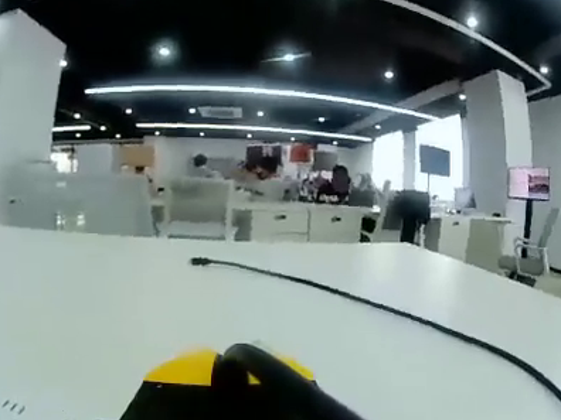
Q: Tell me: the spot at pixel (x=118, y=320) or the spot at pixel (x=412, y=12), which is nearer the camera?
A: The spot at pixel (x=118, y=320)
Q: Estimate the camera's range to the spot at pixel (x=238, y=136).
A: Around 524.4cm
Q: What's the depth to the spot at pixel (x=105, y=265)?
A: Around 41.0cm
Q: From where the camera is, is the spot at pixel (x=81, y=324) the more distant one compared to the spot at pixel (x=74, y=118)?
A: Nope
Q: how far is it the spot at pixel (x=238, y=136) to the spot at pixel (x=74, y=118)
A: Around 318.4cm
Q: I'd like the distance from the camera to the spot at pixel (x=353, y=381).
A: Around 19.3cm
